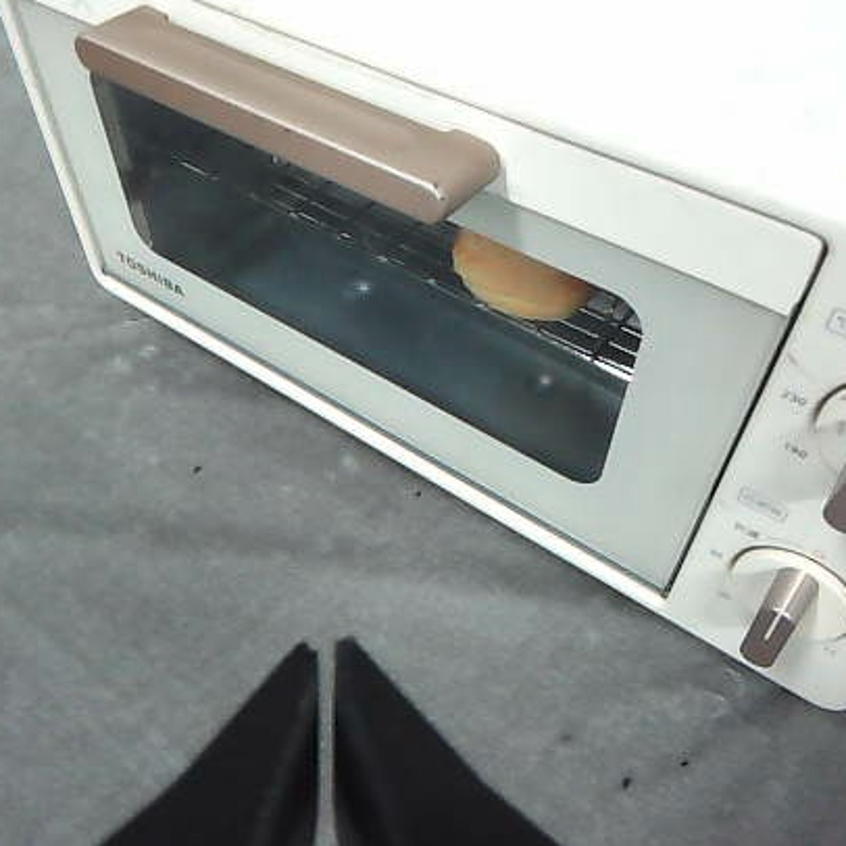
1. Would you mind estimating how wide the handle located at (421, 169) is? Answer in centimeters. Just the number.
2.4
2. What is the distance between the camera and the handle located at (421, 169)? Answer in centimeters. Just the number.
23.2
